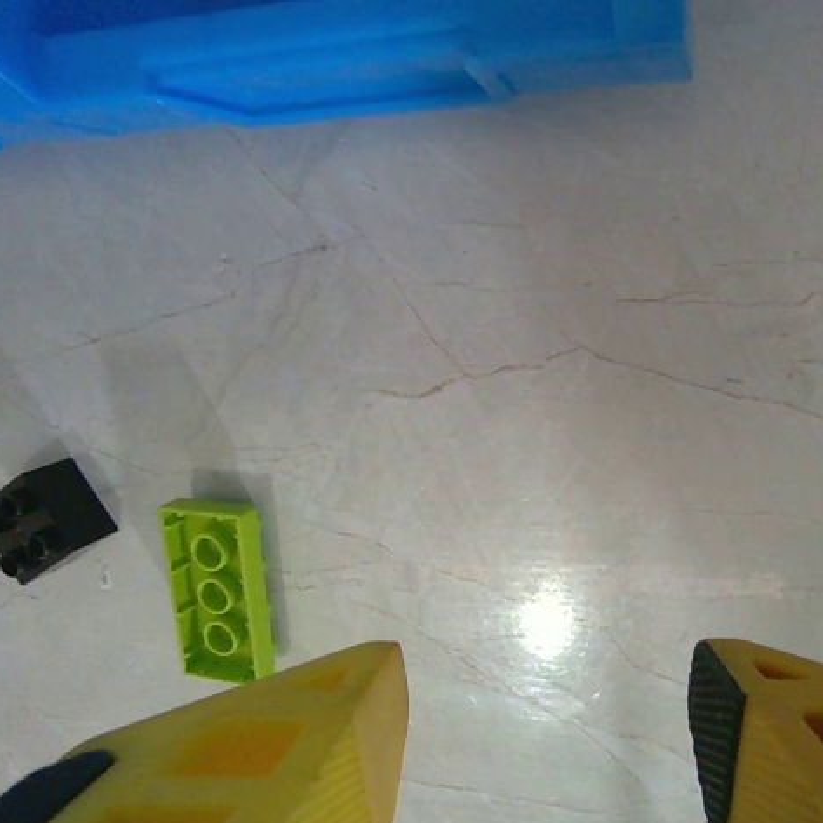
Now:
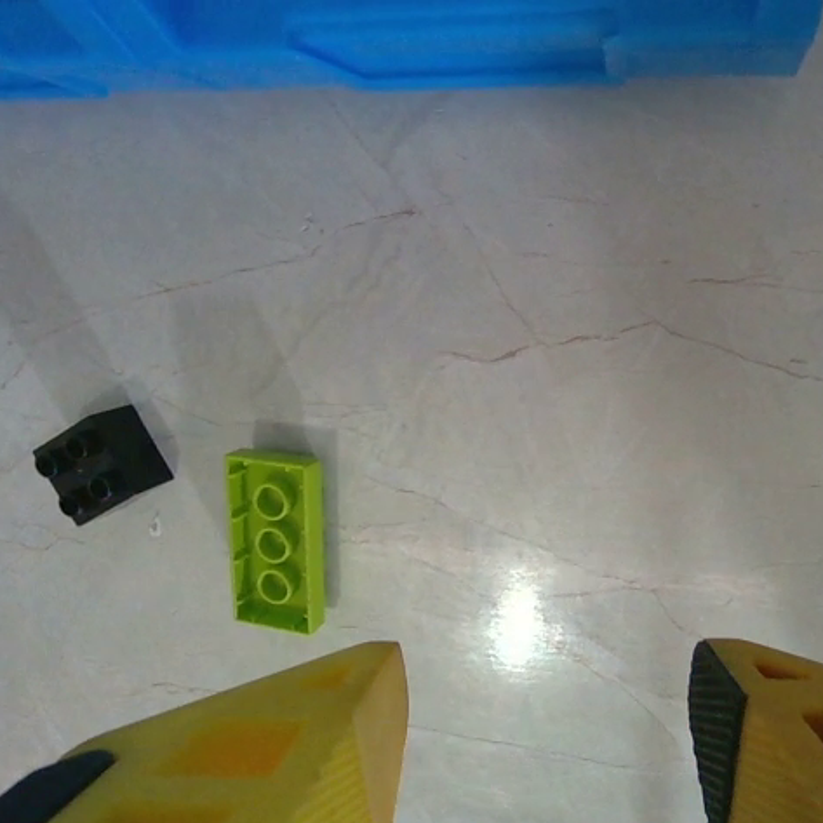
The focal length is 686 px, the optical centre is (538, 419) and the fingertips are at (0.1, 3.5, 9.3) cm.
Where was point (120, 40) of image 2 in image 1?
out of view
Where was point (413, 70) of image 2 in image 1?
[295, 103]
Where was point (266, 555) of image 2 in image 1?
[209, 607]
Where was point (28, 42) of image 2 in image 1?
out of view
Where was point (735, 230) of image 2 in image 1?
[655, 246]
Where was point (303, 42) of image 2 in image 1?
[165, 85]
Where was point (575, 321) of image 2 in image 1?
[499, 350]
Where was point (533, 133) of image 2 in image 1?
[438, 157]
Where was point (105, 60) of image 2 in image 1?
out of view
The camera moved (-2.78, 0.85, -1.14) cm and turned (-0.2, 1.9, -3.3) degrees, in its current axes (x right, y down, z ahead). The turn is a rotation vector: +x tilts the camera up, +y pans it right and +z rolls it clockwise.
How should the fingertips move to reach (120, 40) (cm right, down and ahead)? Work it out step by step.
In image 1: out of view, so can't triangulate
Depth ≈ 15.7 cm
Right of the camera ≈ -9.7 cm
Down from the camera ≈ -8.8 cm
From the fingertips = (right, down, depth) − fingertips = (-9.7, -8.8, 15.7) − (0.1, 3.5, 9.3) = (-9.8, -12.3, 6.4) cm
Between the fingers? no
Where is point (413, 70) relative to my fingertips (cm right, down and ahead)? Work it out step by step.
In image 1: (295, 103)
Lens distortion: small
Without the rotation = (295, 103) rotated by (0.2, -1.9, 3.3) degrees = (288, 82)
Disparity in x = 288 − 413 = -125 px
Pixels from centre = 288 − 538 = -250 px
Depth = (focal length × move right − pixels from centre × move ahead) / disparity = (686 × (-2.78) − (-250) × (-1.14)) / (-125) = (-1907.08 − 285) / (-125) = -2192.08 / (-125) = 17.5 cm
Right of the camera = (x − centre x) × depth / focal length = (413 − 538) × 17.5 / 686 = -3.2 cm
Down from the camera = (y − centre y) × depth / focal length = (70 − 419) × 17.5 / 686 = -8.9 cm
From the fingertips = (right, down, depth) − fingertips = (-3.2, -8.9, 17.5) − (0.1, 3.5, 9.3) = (-3.3, -12.4, 8.2) cm
Between the fingers? no
